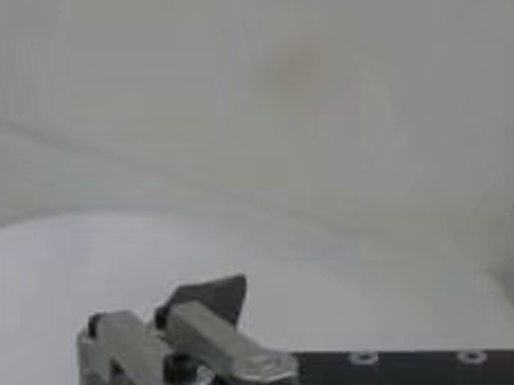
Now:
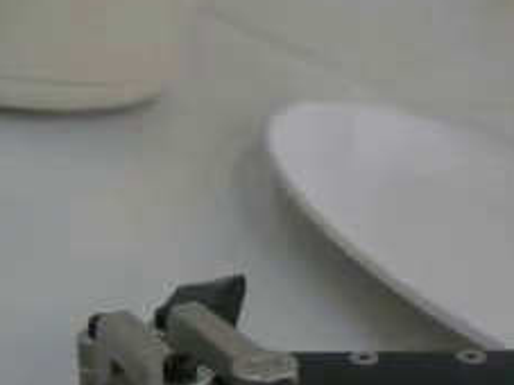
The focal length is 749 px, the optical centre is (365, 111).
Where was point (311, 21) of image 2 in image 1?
[93, 115]
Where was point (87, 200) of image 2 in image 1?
out of view
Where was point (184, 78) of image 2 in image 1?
out of view
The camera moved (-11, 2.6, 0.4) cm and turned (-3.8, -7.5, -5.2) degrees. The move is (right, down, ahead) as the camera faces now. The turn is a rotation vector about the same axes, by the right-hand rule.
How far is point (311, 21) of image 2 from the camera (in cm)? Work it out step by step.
Same point in image 1: (93, 115)
Lens distortion: small
Corrected for the turn = (93, 115) rotated by (3.8, 7.5, 5.2) degrees = (202, 47)
Shift in x = 202 - 311 = -109 px
Pixels from centre = 202 - 365 = -163 px
Depth = (focal length · move right - pixels from centre · move ahead) / shift = (749 · (-11) - (-163) · 0.4) / (-109) = (-8239 - (-65.2)) / (-109) = -8173.8 / (-109) = 75.0 cm
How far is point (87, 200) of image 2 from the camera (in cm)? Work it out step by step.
Same point in image 1: out of view, so can't triangulate
Depth ≈ 31.6 cm
